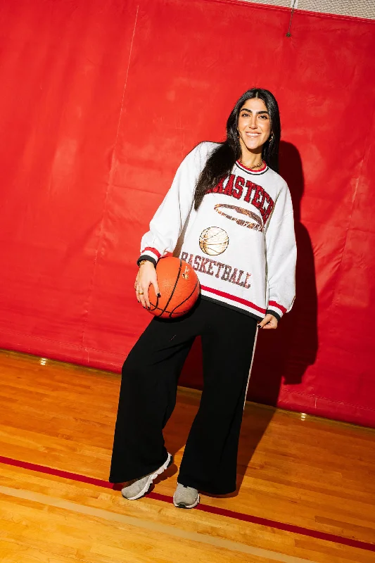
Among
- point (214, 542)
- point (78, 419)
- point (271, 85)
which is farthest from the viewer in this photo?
point (271, 85)

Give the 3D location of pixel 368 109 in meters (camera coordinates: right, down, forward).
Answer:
(1.13, -1.07, 2.95)

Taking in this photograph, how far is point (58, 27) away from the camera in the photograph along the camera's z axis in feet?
10.1

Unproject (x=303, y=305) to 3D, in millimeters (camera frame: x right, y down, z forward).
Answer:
(757, 158, 3076)

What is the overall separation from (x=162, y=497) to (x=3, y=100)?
8.77ft

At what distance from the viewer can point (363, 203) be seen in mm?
3002

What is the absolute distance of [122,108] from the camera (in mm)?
3092

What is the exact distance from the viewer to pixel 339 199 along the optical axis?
3.01 meters

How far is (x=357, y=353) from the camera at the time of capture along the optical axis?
308 centimetres

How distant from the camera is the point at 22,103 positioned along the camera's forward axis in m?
3.14

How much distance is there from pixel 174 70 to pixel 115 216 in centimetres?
102

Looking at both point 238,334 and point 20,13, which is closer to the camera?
point 238,334

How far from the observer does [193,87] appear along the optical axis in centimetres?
304

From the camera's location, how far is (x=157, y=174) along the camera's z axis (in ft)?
10.2

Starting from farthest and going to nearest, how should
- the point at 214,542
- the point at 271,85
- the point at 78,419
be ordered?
the point at 271,85 → the point at 78,419 → the point at 214,542

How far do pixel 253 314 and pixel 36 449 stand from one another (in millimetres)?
1188

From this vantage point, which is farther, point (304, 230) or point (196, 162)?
point (304, 230)

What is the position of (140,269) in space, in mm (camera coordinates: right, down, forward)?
(-176, -43, 1762)

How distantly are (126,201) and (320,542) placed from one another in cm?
223

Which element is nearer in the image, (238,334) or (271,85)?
(238,334)

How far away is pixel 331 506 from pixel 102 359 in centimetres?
174

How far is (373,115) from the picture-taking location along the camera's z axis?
2.94 meters

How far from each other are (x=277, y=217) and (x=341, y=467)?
1.47 meters
